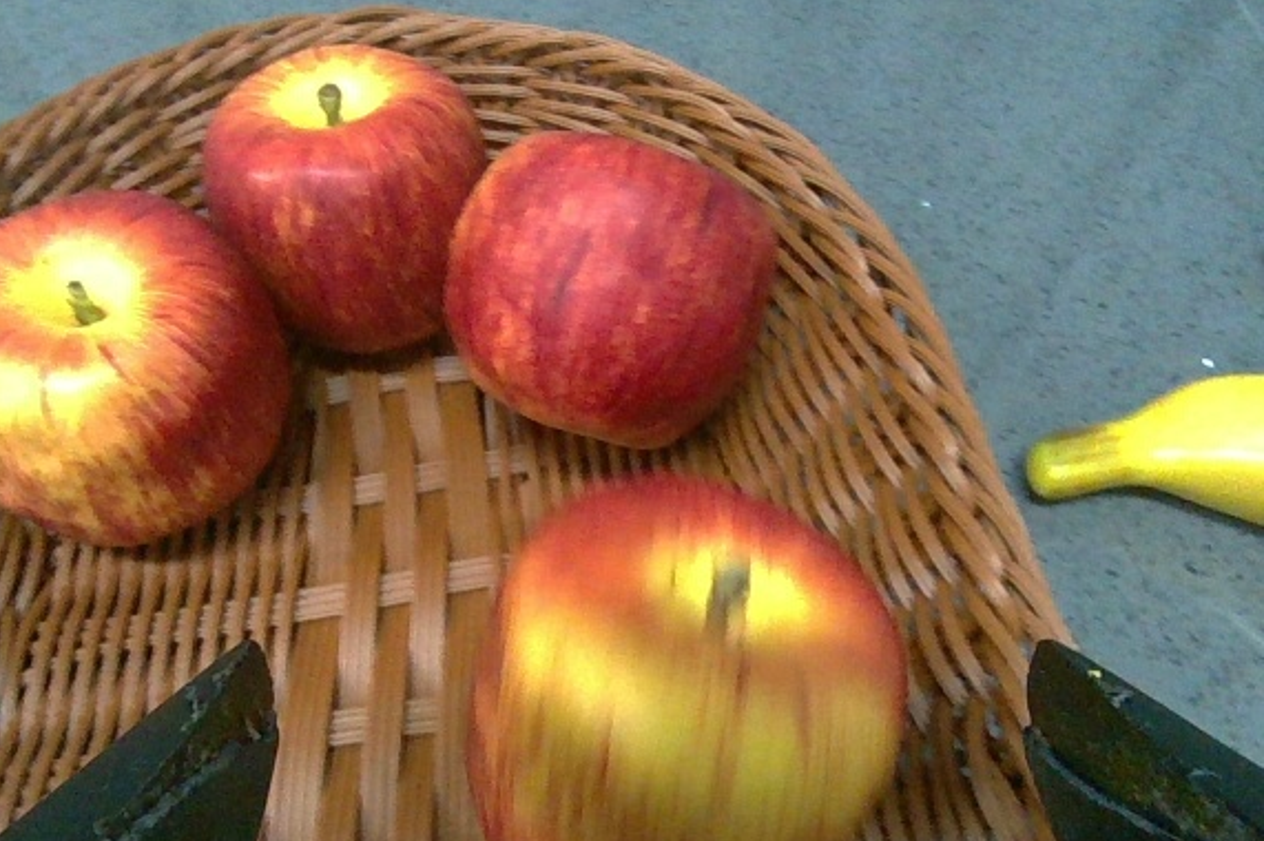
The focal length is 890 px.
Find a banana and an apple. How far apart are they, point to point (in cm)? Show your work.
Banana: pixel (1192, 445), depth ≈ 22.1 cm
Apple: pixel (100, 350), depth ≈ 16.4 cm
Offset in the image plane ≈ 24.6 cm
Depth offset = 22.1 − 16.4 = 5.7 cm
Straight-line distance = √(offset in the image plane² + depth offset²) = √(24.6² + 5.7²) = 25.3 cm
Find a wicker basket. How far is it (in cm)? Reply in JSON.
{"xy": [7, 645], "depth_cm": 19.6}
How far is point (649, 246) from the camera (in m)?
0.169
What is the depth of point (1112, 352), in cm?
27.0
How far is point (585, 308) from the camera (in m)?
0.170
